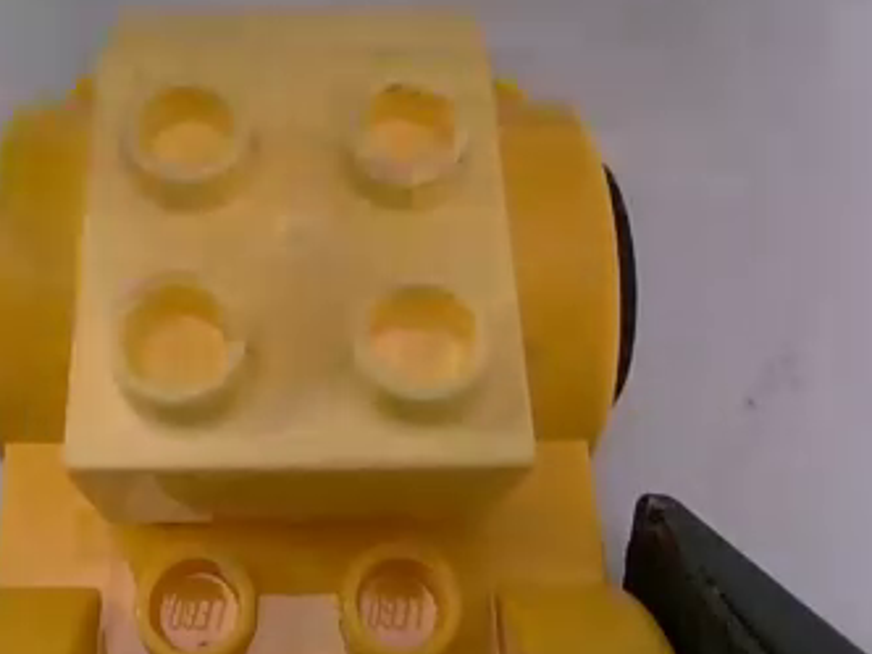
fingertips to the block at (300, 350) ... 3.2 centimetres
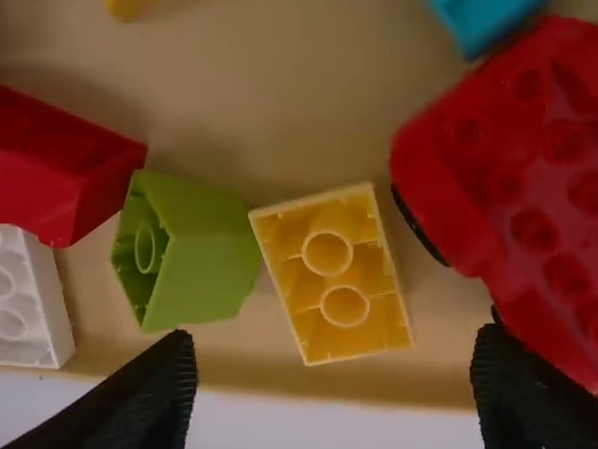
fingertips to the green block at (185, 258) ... 4.5 centimetres
